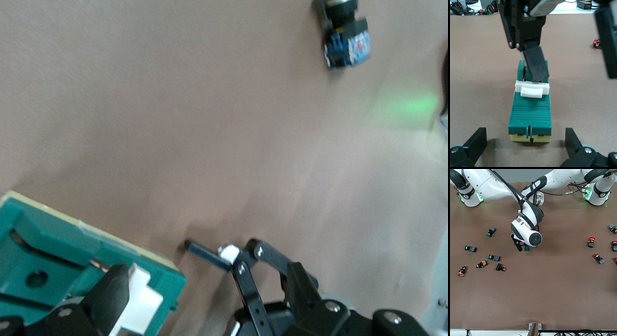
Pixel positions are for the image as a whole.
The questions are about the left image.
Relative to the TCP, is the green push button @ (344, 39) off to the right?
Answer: Yes
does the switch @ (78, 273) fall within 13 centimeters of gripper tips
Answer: Yes
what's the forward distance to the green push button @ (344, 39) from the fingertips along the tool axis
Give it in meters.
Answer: 0.116 meters
